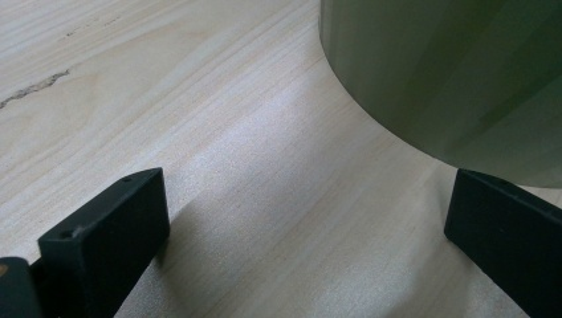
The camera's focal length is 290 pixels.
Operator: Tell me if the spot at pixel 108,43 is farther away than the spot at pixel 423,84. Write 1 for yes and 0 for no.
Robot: 1
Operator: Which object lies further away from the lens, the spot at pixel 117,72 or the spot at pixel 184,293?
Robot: The spot at pixel 117,72 is more distant.
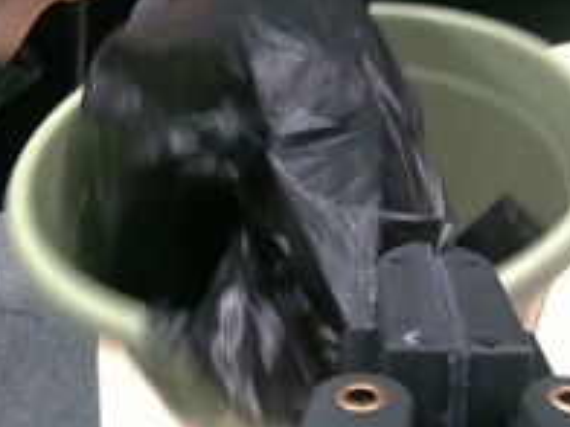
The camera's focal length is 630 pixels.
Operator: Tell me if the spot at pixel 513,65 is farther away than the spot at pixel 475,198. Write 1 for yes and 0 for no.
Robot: 0
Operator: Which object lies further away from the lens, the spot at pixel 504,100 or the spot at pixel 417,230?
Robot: The spot at pixel 504,100 is more distant.
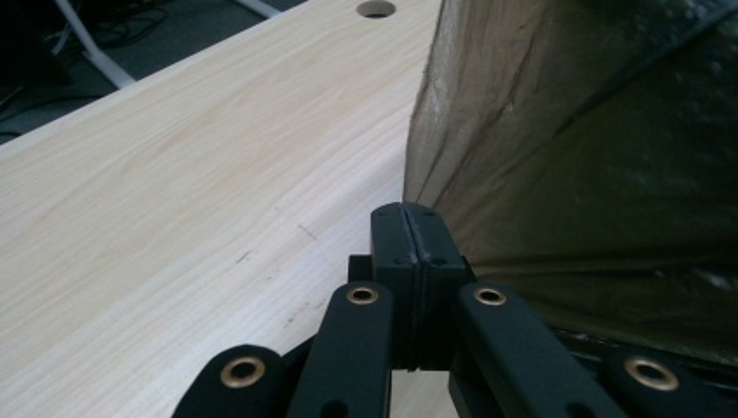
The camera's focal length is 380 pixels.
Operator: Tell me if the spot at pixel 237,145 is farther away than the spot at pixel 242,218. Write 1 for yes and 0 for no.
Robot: 1
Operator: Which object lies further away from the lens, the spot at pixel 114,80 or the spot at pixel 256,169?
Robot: The spot at pixel 114,80 is more distant.
